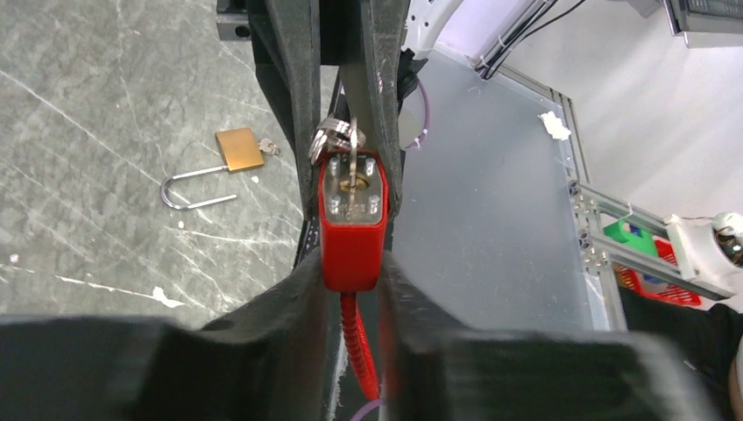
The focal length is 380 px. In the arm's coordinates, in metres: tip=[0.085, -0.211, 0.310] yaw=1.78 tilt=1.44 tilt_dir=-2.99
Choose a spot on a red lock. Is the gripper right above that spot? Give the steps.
Red lock: at (351, 205)
Spot straight below the gripper: (248, 367)
Gap right in the image ≈ -0.019 m (measured in the arm's xy plane; from this camera angle, the point appears right of the landing spot)
Gap up in the image ≈ -0.008 m (measured in the arm's xy plane; from this camera angle, the point appears above the landing spot)
Image right, in the arm's axes = (cos(yaw), sin(yaw)) = (cos(1.78), sin(1.78)) = (-0.208, 0.978)
Image up, in the arm's axes = (-sin(yaw), cos(yaw)) = (-0.978, -0.208)
Move = gap right × image right + gap up × image up = -0.019 × (-0.208, 0.978) + (-0.008) × (-0.978, -0.208) = (0.012, -0.017) m
Goal = tip + move = (0.085, -0.211) + (0.012, -0.017) = (0.097, -0.228) m
Distance to move = √(0.012² + (-0.017)²) = 0.021 m
Lined up (within 0.02 m)? 0.021 ≥ 0.02, so no
